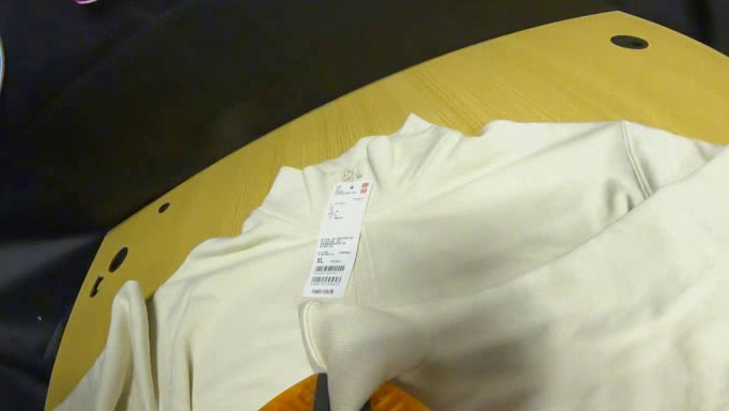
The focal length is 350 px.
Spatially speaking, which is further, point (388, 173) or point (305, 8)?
point (305, 8)

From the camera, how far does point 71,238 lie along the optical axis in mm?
506

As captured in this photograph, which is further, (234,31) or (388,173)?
(234,31)

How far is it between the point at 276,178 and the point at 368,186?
13.7 centimetres

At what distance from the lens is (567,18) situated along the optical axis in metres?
0.398

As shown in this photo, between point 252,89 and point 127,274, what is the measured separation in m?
0.332

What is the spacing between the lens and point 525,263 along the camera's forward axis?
18.0 cm

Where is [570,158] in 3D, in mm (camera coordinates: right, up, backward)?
(148, 40, -213)

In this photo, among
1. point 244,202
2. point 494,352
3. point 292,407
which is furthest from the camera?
point 244,202

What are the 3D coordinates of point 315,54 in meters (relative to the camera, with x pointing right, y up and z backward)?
(-0.056, 0.215, -0.387)

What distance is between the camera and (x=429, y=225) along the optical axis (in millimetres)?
235

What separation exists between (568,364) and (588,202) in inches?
4.61

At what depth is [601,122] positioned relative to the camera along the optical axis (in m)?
0.223

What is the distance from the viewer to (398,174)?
282 millimetres

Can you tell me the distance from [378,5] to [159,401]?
509 millimetres

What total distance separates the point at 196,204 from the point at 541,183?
0.404 meters

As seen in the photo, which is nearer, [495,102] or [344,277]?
[344,277]

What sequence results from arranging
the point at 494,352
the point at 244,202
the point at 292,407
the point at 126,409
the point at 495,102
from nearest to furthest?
the point at 292,407, the point at 494,352, the point at 126,409, the point at 495,102, the point at 244,202

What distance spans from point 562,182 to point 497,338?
0.129m

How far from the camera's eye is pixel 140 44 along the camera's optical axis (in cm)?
29.6

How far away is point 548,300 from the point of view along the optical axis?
153 millimetres

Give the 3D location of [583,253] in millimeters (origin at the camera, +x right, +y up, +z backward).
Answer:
(124, -28, -164)

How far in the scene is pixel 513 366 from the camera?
13.3 centimetres
